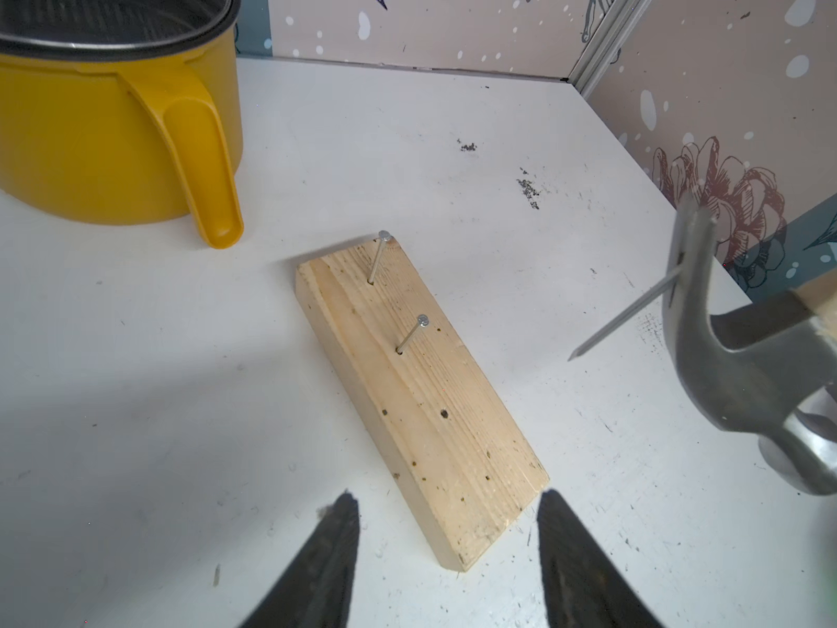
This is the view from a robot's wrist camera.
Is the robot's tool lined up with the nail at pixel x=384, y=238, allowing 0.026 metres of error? No.
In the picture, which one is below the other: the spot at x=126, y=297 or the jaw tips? The jaw tips appear below the spot at x=126, y=297 in the picture.
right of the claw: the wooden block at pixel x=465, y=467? Yes.
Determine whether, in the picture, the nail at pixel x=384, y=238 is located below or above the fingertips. The nail at pixel x=384, y=238 appears above the fingertips in the picture.
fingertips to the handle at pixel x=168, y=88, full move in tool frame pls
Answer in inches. The TCP reaches the handle at pixel x=168, y=88 after a tool-frame translation of 5.4 inches left, 3.9 inches up and 5.4 inches forward.
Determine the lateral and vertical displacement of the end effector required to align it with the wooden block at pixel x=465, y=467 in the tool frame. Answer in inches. The gripper should go 0.4 inches right and 3.6 inches down.
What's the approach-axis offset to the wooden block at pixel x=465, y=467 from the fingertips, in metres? That'd be 0.089 metres.
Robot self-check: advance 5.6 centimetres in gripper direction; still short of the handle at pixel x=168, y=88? Yes.
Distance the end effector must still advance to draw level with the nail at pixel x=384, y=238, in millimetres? The nail at pixel x=384, y=238: 197 millimetres.
